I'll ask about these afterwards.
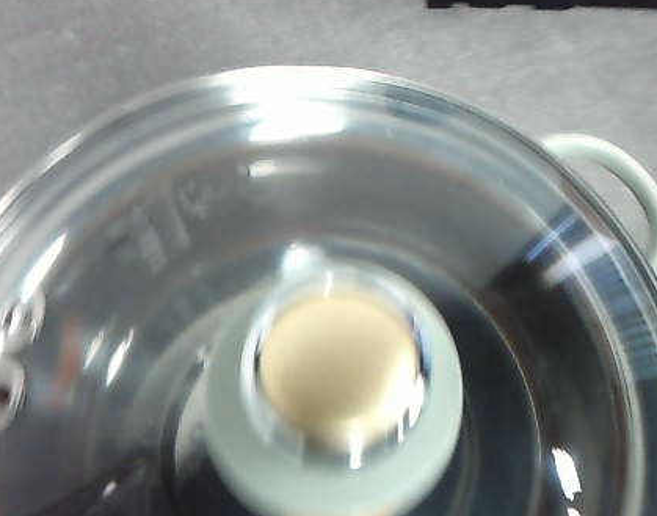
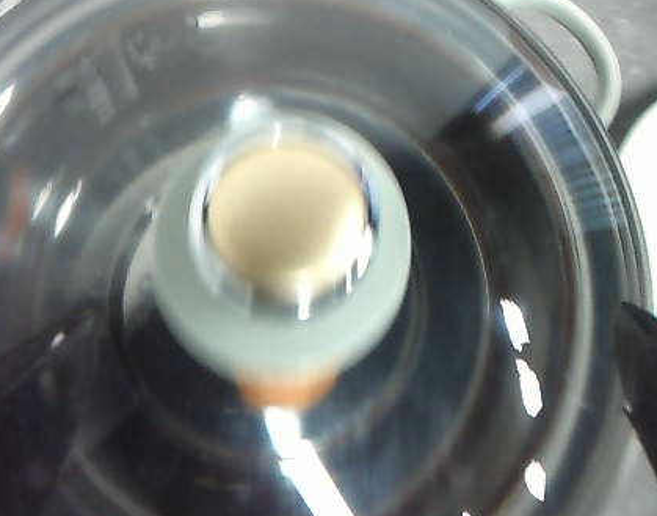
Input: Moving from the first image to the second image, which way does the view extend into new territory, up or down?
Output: down
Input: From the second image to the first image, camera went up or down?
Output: up
